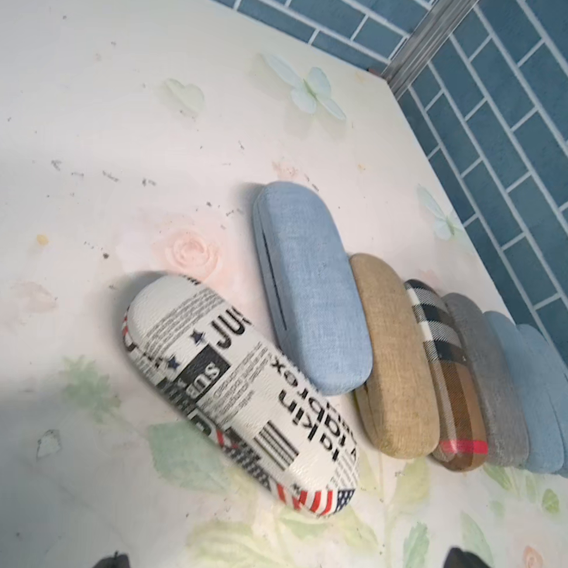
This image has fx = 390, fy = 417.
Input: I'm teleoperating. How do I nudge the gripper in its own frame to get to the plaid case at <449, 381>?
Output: Right by 129 millimeters; down by 81 millimeters; forward by 200 millimeters.
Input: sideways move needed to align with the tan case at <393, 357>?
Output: Right by 78 millimeters.
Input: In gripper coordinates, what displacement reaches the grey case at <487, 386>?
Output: Right by 177 millimeters; down by 104 millimeters; forward by 226 millimeters.
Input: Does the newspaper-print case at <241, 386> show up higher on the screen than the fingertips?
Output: Yes.
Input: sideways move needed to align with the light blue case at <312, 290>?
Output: Right by 17 millimeters.
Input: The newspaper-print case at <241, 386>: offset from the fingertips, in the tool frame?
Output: Left by 23 millimeters; down by 24 millimeters; forward by 107 millimeters.
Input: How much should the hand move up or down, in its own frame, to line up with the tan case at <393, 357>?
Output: Down by 53 millimeters.
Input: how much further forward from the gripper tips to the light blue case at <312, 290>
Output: Approximately 184 millimeters.
